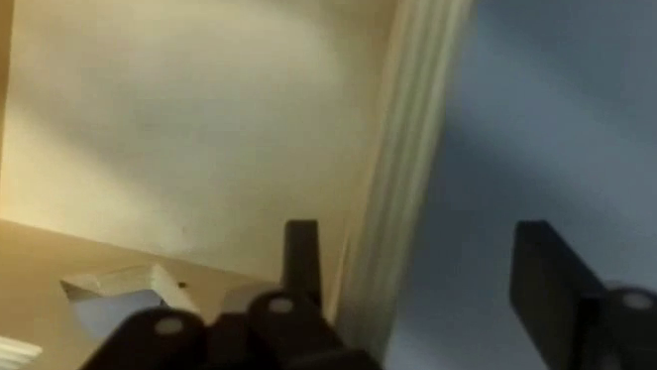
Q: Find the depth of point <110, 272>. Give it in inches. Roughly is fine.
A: 10 in, roughly.
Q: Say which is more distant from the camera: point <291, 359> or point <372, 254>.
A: Point <372, 254> is further.
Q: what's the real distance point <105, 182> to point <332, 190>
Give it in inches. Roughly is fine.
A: Close to 3 in.
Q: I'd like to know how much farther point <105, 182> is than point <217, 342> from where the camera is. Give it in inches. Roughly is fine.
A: That's about 5 in.
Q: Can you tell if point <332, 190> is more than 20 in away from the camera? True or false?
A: false
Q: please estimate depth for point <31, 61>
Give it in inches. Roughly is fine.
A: Roughly 10 in from the viewpoint.
